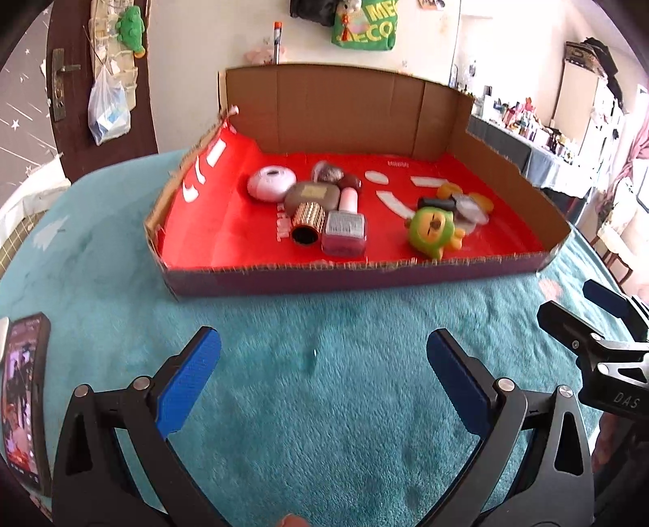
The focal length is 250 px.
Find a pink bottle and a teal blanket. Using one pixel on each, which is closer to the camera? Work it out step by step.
Pink bottle: at (345, 227), depth ≈ 19.1 cm
Teal blanket: at (323, 416), depth ≈ 11.4 cm
Depths: 11.4 < 19.1
Answer: teal blanket
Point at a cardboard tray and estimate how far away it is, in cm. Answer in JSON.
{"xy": [296, 108], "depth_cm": 30.0}
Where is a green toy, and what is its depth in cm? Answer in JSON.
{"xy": [431, 229], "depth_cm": 18.6}
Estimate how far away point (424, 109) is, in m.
0.31
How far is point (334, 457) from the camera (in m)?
0.10
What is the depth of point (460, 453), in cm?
9.4
